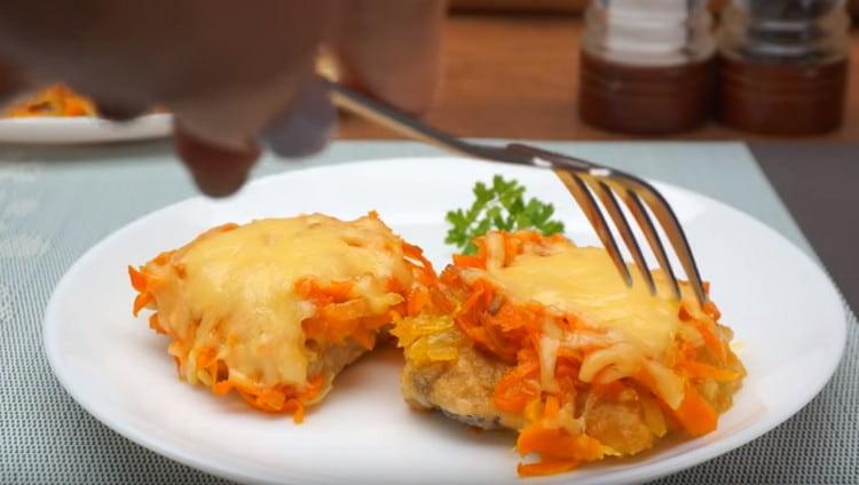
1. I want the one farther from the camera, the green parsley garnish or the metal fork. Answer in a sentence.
When the green parsley garnish and the metal fork are compared by camera distance, the farther is the green parsley garnish.
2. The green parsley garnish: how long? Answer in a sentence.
A ruler laid along the green parsley garnish would read about 3.9 centimeters.
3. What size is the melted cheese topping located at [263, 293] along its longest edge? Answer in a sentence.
Tip to tip, the melted cheese topping located at [263, 293] measures about 8.1 centimeters.
